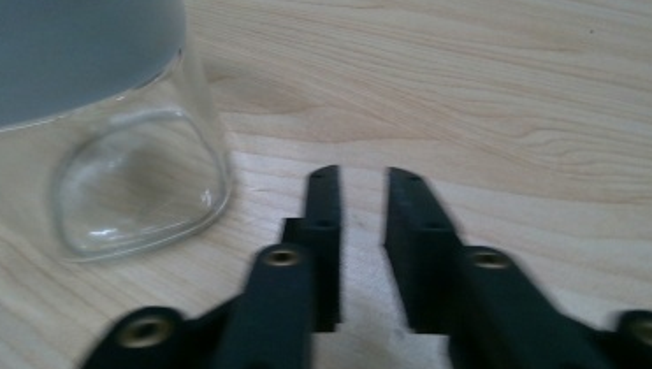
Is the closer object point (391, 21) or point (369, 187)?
point (369, 187)

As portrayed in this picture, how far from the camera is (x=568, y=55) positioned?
0.208 meters

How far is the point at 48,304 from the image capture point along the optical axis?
0.134 meters

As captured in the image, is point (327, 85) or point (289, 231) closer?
point (289, 231)

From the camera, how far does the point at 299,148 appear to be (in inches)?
6.79

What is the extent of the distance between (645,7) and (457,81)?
14.9 centimetres

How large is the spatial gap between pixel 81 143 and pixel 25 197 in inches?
1.28

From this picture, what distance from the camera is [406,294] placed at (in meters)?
0.081

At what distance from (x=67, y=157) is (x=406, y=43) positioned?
182 millimetres

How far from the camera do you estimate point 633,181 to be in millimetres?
158

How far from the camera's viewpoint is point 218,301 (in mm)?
133

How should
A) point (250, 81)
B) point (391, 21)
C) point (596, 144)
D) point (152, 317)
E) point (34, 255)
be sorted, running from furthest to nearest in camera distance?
point (391, 21) → point (250, 81) → point (596, 144) → point (34, 255) → point (152, 317)

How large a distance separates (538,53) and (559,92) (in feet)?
0.105

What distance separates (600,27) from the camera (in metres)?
0.223

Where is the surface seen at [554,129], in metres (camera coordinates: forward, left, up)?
(0.176, -0.107, 0.026)

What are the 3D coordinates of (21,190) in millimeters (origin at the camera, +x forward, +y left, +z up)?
(161, 127, -3)

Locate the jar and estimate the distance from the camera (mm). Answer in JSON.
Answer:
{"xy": [136, 178], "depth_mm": 165}

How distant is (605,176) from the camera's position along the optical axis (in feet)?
0.524
